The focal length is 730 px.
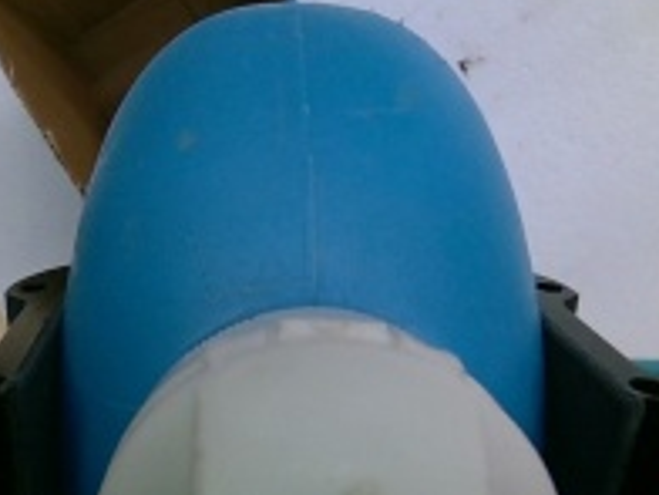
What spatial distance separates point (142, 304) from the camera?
0.080 m

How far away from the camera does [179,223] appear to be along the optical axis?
8.2cm

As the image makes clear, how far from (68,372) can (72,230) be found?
0.362 m

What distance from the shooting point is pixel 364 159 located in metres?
0.088

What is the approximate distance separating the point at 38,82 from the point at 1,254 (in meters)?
0.177

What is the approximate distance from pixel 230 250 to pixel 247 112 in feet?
0.063

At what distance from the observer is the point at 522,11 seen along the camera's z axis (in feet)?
1.398

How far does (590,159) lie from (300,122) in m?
0.377

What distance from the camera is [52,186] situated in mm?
422

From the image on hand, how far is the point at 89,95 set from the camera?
0.382 m

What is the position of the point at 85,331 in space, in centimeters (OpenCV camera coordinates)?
(-2.9, 1.0, 8.4)

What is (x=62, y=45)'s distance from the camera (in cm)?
39.1

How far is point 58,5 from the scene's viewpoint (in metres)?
0.348

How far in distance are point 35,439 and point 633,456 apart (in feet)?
0.211

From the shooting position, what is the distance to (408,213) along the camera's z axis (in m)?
0.086

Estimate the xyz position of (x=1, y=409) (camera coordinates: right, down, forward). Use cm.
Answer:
(-3.4, 1.7, 7.1)

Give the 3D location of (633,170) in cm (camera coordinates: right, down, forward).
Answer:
(16.6, -4.2, 43.7)

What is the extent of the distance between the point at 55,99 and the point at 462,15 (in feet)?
0.770
